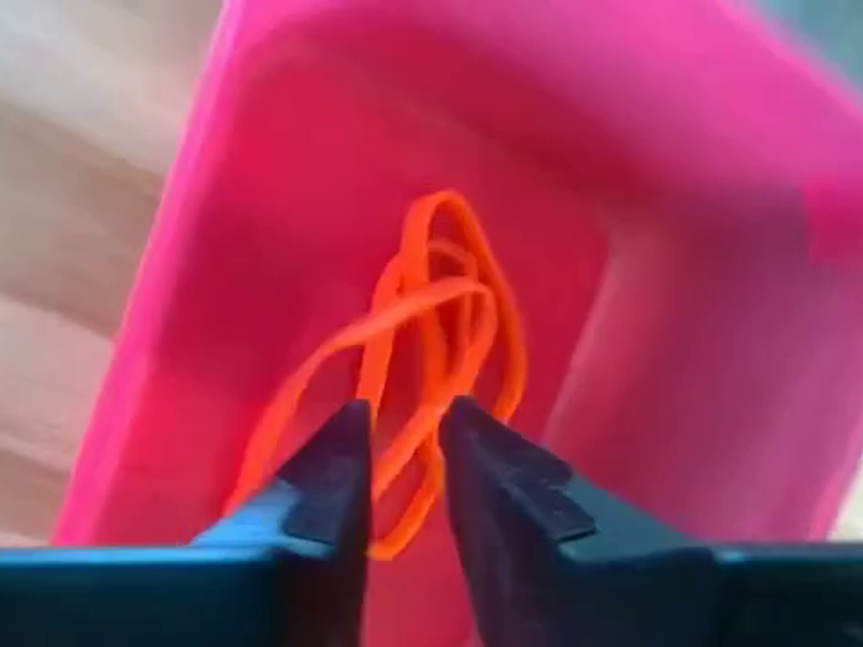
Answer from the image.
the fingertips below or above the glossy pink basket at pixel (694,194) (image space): below
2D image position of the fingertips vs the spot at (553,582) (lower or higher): higher
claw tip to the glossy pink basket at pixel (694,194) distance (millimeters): 80
